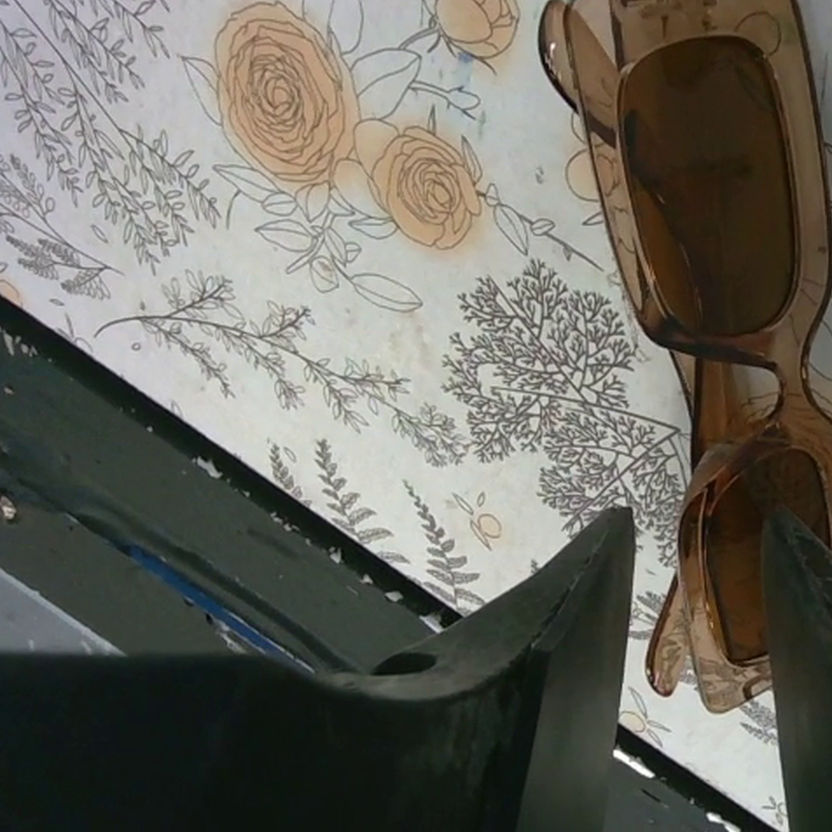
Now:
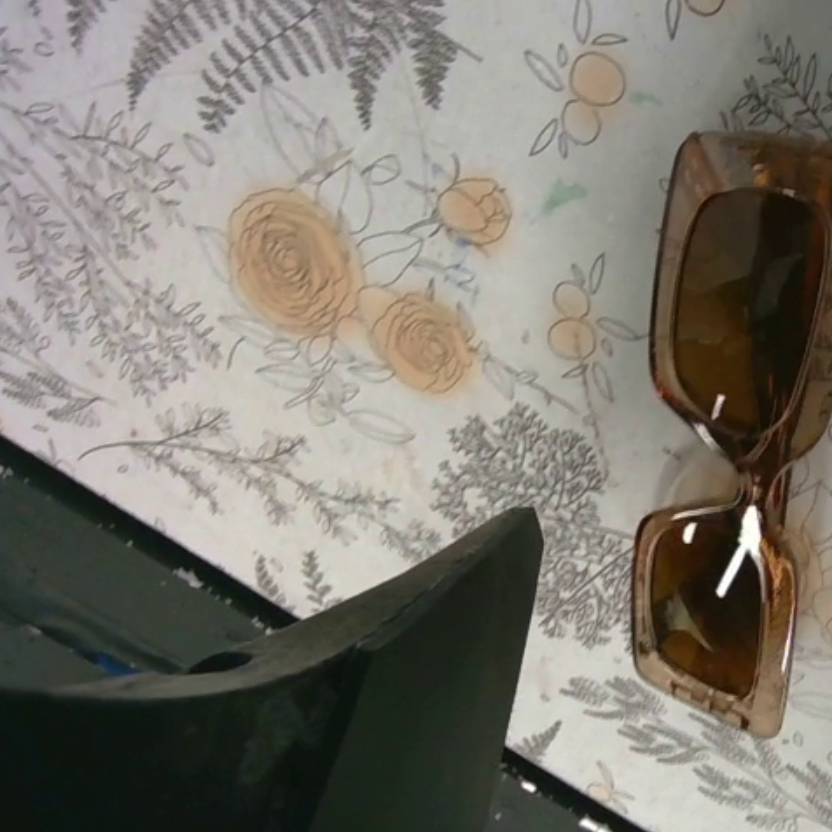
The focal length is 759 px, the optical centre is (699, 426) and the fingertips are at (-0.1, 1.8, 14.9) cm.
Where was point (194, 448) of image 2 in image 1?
[201, 322]
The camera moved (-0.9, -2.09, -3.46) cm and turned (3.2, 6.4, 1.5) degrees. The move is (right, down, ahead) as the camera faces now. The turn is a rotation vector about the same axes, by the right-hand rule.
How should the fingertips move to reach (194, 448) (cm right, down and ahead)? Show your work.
Match in image 1: (201, 322)
Lens distortion: small
Without the rotation = (201, 322) rotated by (-3.2, -6.4, -1.5) degrees = (71, 373)
Disparity in x = 71 - 194 = -123 px
Pixels from centre = 71 - 699 = -628 px
Depth = (focal length × move right - pixels from centre × move ahead) / disparity = (759 × (-0.9) - (-628) × (-3.46)) / (-123) = (-683.1 - 2172.88) / (-123) = -2855.98 / (-123) = 23.2 cm
Right of the camera ≈ -15.6 cm
Down from the camera ≈ 0.7 cm
Offset = (right, down, depth) - fingertips = (-15.6, 0.7, 23.2) - (-0.1, 1.8, 14.9) = (-15.5, -1.1, 8.3) cm
Between the fingers? no
